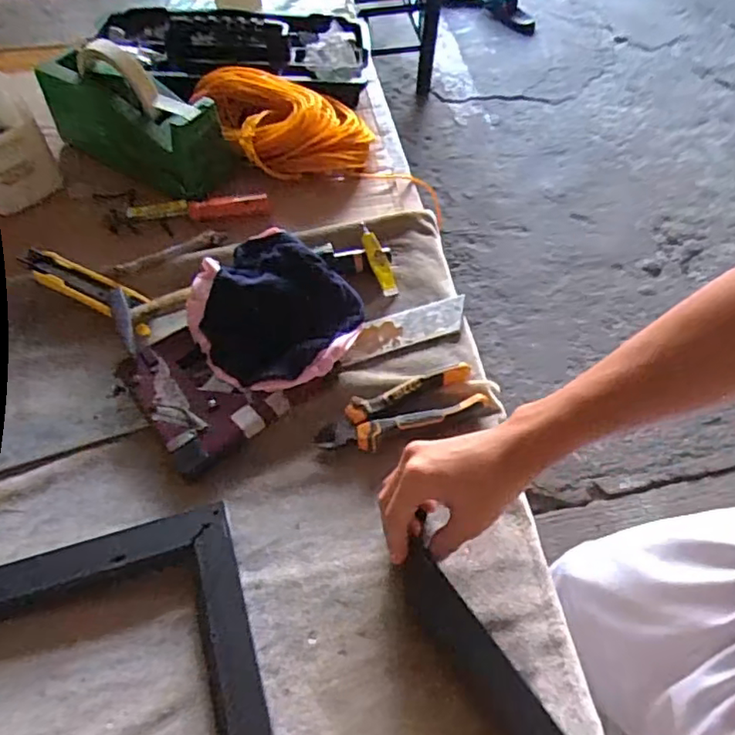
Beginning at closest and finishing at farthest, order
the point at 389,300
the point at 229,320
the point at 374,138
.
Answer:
1. the point at 229,320
2. the point at 389,300
3. the point at 374,138

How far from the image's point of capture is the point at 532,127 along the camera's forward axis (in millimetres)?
2107

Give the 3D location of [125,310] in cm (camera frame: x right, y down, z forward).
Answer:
(-21.9, -5.1, 55.0)

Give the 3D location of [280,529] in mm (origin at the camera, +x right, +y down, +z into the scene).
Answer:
(-69, 129, 485)

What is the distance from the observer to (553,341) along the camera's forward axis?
5.342 ft

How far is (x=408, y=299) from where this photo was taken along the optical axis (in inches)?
24.18

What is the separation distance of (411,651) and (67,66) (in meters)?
0.683

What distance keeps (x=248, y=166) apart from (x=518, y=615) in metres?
0.531

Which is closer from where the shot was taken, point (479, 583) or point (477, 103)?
point (479, 583)

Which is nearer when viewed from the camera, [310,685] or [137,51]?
[310,685]

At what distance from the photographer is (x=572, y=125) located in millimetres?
2145

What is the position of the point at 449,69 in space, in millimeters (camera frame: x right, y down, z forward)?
(312, -1131, 2299)

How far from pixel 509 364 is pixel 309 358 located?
1.126m

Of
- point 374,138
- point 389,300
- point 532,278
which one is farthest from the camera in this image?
point 532,278

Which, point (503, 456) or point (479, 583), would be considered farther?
point (479, 583)

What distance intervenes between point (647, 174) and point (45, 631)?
214.5cm

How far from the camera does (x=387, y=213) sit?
678 mm

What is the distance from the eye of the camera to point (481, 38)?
93.31 inches

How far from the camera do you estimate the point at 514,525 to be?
50.1 centimetres

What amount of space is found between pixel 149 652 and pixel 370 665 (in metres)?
0.158

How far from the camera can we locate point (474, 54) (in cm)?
231.1

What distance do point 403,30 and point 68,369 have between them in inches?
76.93

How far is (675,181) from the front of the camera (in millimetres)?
2007
